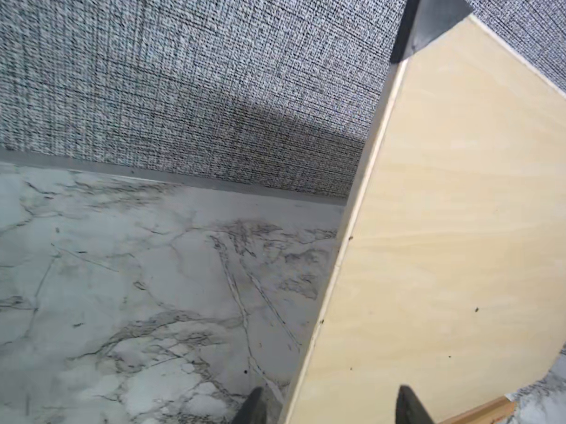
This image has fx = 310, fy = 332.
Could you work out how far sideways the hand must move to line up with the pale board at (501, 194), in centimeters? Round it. 12 centimeters to the right
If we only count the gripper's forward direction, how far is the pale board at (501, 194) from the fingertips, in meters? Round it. roughly 0.14 meters
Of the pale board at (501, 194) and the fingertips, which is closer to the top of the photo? the pale board at (501, 194)
